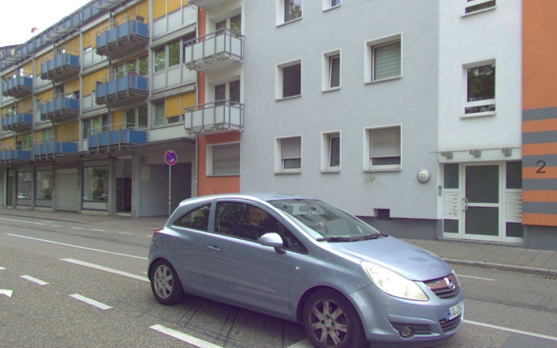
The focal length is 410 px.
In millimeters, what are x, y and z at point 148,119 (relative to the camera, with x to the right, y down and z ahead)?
(-6805, -2760, 21540)

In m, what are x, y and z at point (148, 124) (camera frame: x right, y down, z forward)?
(-6.82, -2.50, 21.59)

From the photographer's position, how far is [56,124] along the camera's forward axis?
28819mm

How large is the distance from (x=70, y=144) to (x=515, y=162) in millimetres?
25005

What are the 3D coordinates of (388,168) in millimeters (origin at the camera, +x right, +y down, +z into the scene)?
(3342, -165, 12614)

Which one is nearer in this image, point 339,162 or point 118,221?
point 339,162

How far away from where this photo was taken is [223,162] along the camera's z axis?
58.8 feet

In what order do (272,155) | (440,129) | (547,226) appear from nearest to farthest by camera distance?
1. (547,226)
2. (440,129)
3. (272,155)

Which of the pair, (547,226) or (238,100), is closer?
(547,226)

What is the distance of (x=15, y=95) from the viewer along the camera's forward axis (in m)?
33.8

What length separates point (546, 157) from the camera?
33.1 feet

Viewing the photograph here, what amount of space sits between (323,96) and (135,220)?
11.7 metres

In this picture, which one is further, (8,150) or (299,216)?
(8,150)

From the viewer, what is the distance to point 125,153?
2297 cm

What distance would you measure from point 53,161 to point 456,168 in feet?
89.8

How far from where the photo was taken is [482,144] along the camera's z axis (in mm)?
11071

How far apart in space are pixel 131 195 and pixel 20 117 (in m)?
15.7

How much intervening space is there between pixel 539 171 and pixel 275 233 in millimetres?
8355

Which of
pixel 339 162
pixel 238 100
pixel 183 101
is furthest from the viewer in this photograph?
pixel 183 101

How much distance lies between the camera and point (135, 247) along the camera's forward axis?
10627mm

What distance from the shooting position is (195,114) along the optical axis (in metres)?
17.1

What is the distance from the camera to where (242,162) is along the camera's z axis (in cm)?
1675

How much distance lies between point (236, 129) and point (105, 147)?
29.2 feet
